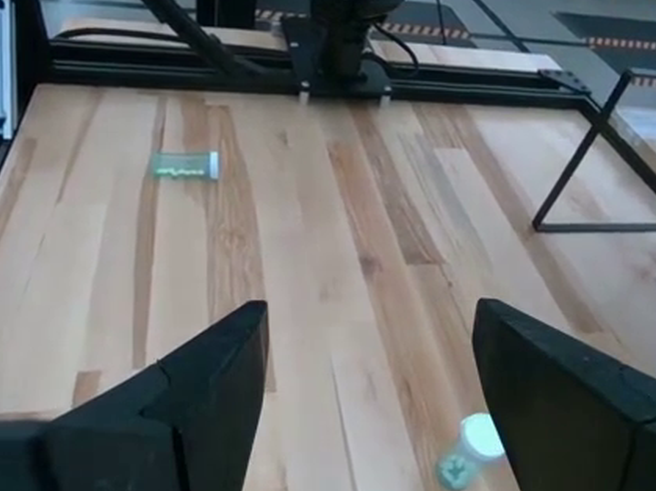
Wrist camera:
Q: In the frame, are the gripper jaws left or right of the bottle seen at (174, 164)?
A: right
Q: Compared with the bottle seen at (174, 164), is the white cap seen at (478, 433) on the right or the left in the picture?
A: right
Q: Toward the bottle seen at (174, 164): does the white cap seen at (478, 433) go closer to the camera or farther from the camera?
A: farther
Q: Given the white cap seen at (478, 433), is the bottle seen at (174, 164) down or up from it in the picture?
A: up
